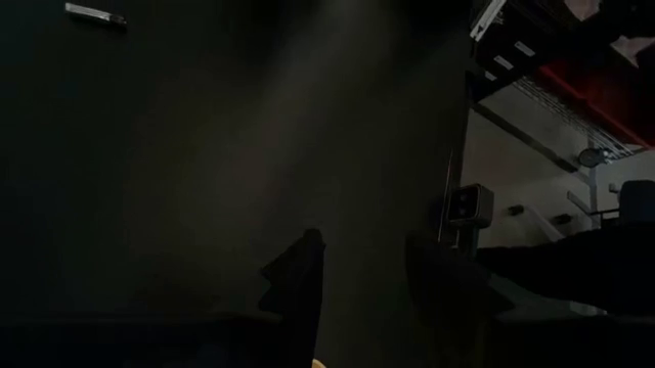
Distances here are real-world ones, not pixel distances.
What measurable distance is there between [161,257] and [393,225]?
0.787 ft

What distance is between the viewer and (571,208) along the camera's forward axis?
6.099 feet

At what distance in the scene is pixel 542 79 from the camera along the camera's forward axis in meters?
1.515

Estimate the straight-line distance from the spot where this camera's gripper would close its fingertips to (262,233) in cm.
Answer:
22.0

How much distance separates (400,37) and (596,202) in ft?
7.071

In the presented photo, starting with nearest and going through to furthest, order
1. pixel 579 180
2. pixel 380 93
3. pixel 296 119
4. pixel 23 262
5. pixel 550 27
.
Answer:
pixel 23 262, pixel 296 119, pixel 380 93, pixel 550 27, pixel 579 180

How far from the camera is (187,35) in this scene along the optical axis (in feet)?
1.091

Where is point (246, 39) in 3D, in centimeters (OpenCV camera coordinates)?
(-9.1, -16.2, 36.1)

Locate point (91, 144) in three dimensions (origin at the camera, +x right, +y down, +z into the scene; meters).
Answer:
(-0.197, -0.035, 0.272)

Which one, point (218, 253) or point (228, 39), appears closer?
point (218, 253)

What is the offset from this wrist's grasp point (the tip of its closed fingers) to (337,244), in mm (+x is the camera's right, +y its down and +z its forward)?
(-2, 41, 236)

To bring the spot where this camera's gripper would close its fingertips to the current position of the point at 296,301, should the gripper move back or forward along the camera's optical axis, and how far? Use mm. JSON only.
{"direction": "back", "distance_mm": 45}

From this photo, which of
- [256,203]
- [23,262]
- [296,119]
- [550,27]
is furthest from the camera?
[550,27]

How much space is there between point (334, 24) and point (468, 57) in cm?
24.0

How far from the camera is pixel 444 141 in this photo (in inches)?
17.87

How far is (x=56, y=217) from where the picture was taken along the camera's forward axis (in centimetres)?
25.0

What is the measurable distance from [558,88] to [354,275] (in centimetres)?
166.8

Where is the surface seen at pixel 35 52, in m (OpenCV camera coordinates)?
(-0.243, -0.111, 0.271)

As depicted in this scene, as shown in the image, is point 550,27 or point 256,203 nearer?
point 256,203

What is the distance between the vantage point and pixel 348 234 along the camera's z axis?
354mm

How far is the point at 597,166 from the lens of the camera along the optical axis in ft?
6.822

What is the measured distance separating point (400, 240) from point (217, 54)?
284mm

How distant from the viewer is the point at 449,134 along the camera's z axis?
463 millimetres

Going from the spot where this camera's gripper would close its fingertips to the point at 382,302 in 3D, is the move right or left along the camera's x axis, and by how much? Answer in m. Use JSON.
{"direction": "right", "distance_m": 0.046}

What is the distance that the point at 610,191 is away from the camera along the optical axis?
2003mm

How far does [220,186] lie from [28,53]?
186 mm
